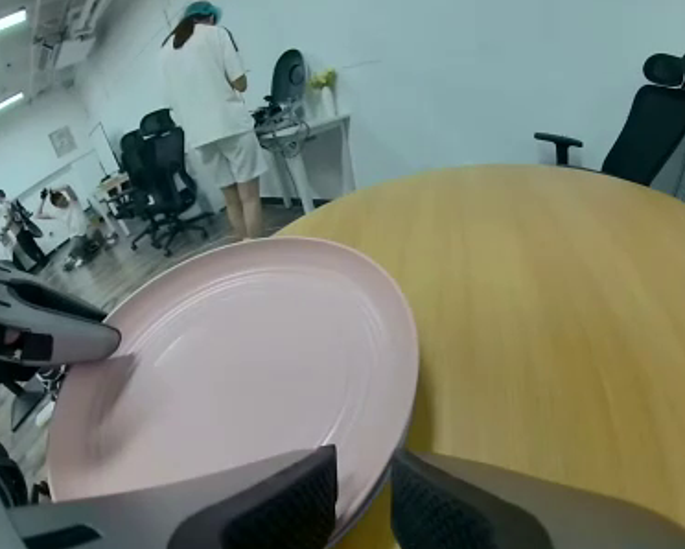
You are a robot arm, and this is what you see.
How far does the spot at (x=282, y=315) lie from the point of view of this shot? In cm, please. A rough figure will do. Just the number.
19

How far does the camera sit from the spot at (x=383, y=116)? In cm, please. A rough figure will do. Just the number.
179

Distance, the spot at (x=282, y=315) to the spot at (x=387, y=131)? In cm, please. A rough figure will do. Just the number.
196

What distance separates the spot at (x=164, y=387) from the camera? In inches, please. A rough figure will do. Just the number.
7

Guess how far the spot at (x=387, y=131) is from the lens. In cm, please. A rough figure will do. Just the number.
183

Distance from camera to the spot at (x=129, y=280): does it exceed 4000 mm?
No

